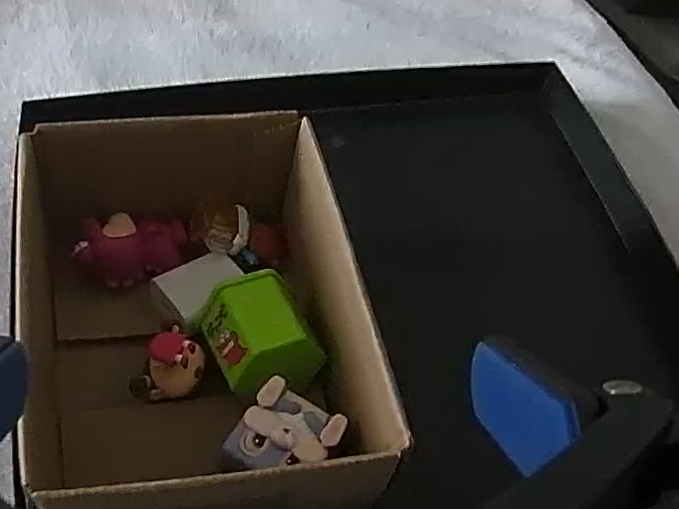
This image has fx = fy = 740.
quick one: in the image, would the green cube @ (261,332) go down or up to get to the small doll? up
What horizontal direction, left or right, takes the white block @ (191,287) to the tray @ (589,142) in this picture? right
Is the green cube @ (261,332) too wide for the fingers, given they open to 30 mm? yep
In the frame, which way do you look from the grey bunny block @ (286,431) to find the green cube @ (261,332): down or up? up
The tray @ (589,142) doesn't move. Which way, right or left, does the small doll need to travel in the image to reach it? right
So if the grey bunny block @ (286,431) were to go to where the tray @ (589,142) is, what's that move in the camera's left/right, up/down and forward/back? right: 236 mm, then up: 137 mm, then forward: 191 mm
